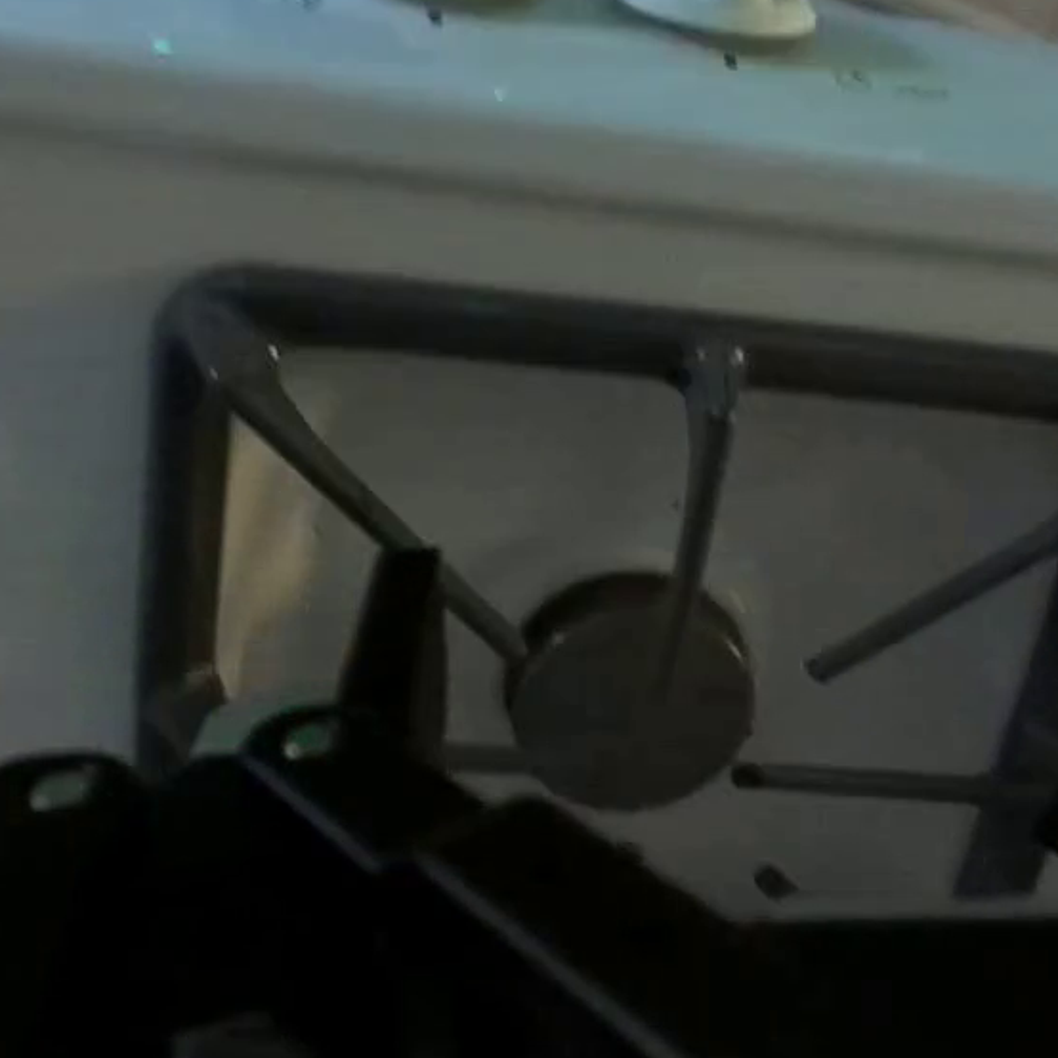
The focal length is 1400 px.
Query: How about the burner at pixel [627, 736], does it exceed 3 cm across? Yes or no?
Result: yes
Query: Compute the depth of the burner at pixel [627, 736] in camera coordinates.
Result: 394 mm
